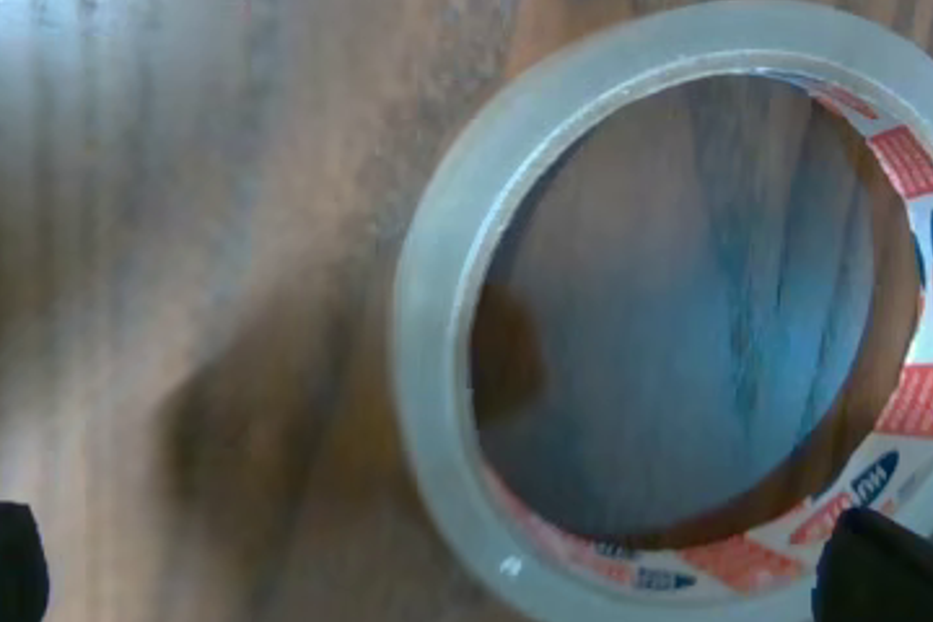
Test item: indicate whether the white tape roll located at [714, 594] is located left or right of the gripper.
right
In the eye-in-hand camera, how far vertically is the white tape roll from the gripper's approach line, in cm? Round it.
down: 3 centimeters
I want to know how far the white tape roll is from the camera. (in cm) Round it.
12 centimeters
